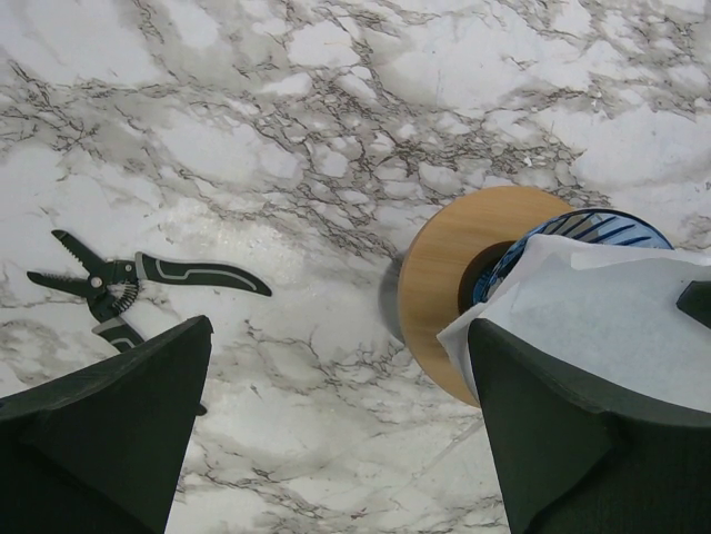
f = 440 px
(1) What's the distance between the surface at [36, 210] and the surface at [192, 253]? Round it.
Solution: 5 inches.
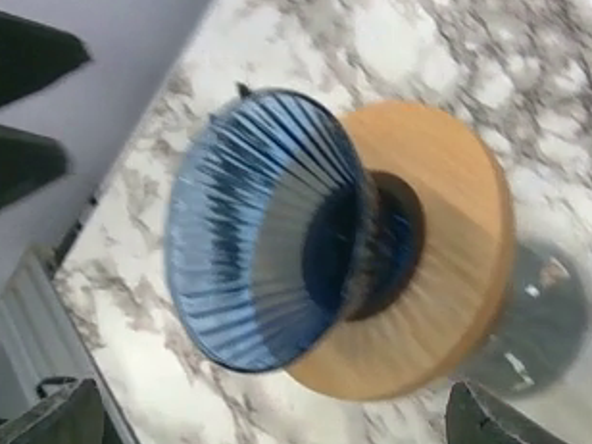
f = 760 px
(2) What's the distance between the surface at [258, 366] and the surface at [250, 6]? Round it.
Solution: 17 inches.
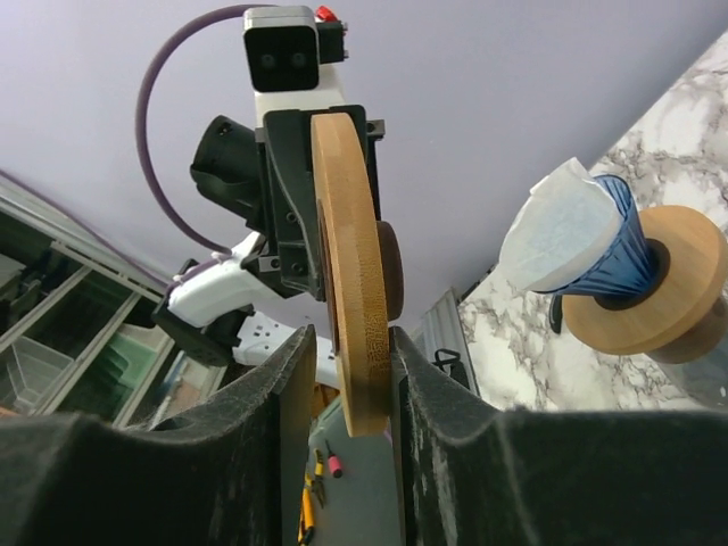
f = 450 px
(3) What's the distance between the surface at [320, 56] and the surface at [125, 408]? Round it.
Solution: 92 inches.
